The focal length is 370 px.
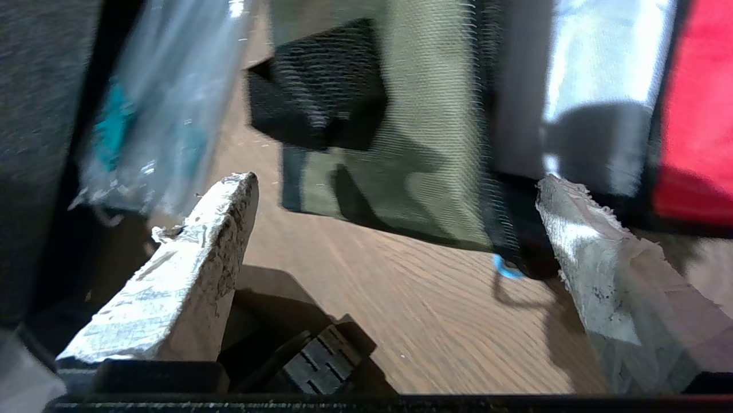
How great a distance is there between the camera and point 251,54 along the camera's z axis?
0.434 m

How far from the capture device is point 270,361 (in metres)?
0.358

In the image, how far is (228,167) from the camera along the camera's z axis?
49.6cm

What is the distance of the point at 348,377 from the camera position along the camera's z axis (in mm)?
385

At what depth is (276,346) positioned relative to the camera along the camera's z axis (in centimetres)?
43.8

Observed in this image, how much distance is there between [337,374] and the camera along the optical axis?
0.368 m
